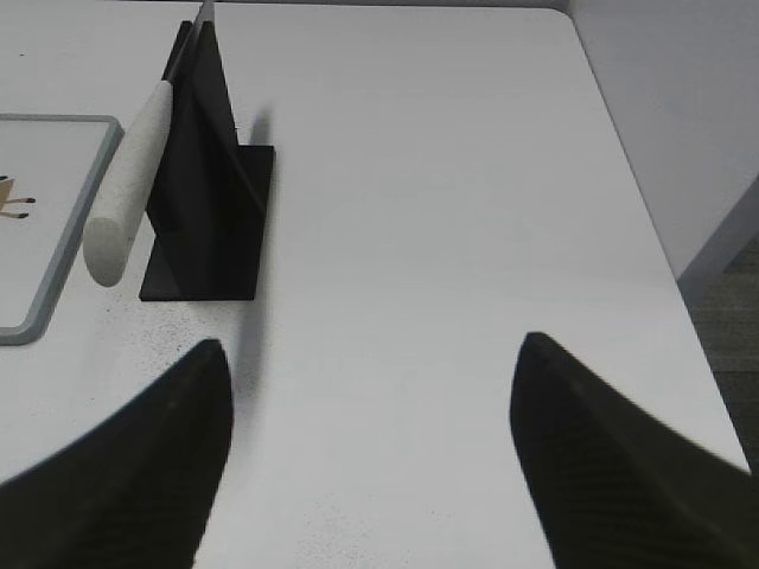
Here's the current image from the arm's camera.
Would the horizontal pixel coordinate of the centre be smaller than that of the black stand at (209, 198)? no
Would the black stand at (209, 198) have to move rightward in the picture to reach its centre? yes
